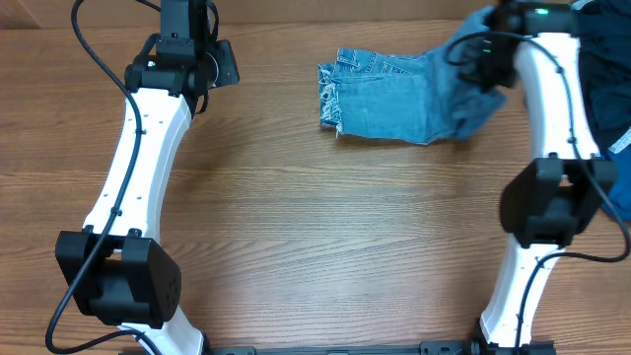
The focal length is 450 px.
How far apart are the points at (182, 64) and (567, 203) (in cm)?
49.3
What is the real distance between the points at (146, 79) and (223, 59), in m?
0.20
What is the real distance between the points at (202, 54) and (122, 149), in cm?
22.9
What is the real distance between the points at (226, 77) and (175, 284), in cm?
34.3
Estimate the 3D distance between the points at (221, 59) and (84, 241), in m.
0.37
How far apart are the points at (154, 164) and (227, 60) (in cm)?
28.1
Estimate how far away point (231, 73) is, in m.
0.70
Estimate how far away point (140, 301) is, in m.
0.45
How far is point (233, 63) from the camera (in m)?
0.70
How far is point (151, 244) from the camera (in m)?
0.42
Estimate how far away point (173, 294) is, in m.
0.49
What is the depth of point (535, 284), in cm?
60.9
